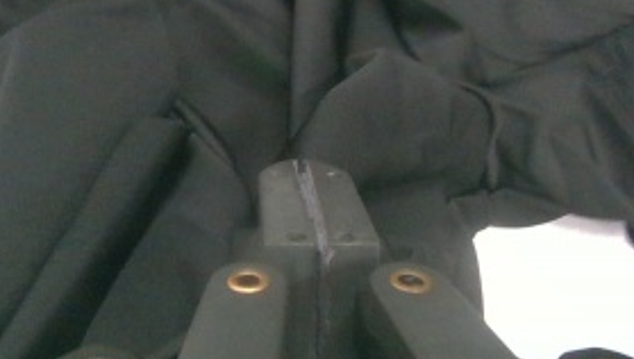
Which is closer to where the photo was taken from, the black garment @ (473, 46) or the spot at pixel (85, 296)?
The spot at pixel (85, 296) is the nearer one.
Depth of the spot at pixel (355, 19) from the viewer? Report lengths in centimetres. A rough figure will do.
Close to 19 centimetres.
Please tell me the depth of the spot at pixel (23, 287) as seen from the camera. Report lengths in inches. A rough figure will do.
It's about 4 inches away.
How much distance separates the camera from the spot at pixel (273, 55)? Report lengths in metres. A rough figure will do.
0.18 metres or so.
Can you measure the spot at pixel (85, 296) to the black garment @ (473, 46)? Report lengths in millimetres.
It's about 164 millimetres.
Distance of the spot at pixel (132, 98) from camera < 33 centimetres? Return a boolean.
true
